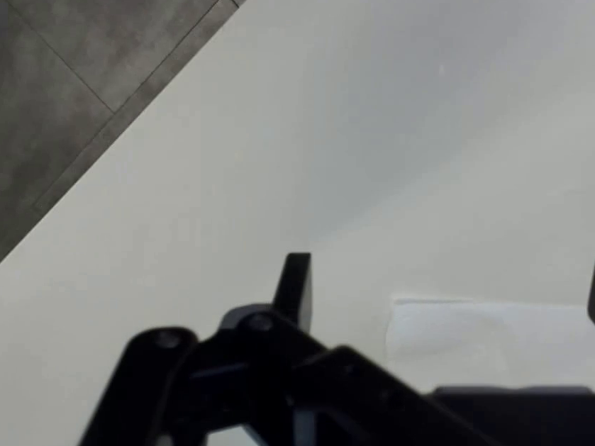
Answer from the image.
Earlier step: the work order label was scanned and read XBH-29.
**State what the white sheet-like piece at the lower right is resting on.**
It is resting on the pale, smooth tabletop-like surface.

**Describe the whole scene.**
A wide, pale, smooth surface fills most of the view, with a soft shadow across part of it and a white sheet-like piece at the lower right. Dark gripper parts reach in from the bottom edge. A grey tiled floor shows in the upper left corner.

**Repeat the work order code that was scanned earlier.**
The scanned work order code was XBH-29.

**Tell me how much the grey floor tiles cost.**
Can't tell from the photo.

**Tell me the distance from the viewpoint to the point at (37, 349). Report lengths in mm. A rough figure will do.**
I'd estimate 562 mm.

